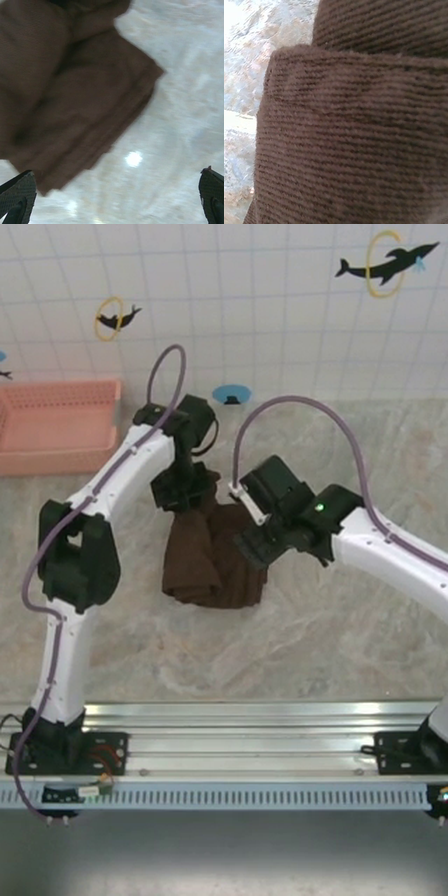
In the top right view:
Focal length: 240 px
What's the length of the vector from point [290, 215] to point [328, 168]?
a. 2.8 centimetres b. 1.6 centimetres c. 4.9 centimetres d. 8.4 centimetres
b
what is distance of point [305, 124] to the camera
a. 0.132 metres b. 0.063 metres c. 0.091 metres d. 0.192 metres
b
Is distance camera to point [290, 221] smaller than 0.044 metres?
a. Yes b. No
b
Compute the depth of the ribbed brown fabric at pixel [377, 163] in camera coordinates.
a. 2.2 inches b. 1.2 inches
a
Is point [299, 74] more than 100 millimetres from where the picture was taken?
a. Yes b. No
b
